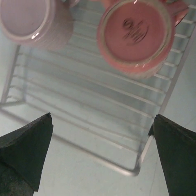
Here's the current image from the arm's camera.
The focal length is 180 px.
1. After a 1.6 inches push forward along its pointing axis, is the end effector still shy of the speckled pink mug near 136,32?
yep
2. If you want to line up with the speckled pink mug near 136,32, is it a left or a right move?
right
